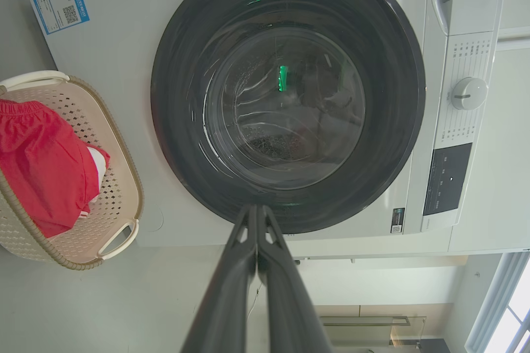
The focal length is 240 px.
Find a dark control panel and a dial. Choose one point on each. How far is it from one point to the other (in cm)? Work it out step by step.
Dark control panel: at (446, 178), depth ≈ 44.0 cm
Dial: at (468, 93), depth ≈ 36.0 cm
Gap across the image ≈ 13.2 cm
Depth gap = 44.0 − 36.0 = 8.0 cm
Total distance = √(gap across the image² + depth gap²) = √(13.2² + 8.0²) = 15.4 cm
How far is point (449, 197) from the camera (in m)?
0.46
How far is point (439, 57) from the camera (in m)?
0.35
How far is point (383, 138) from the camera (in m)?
0.42
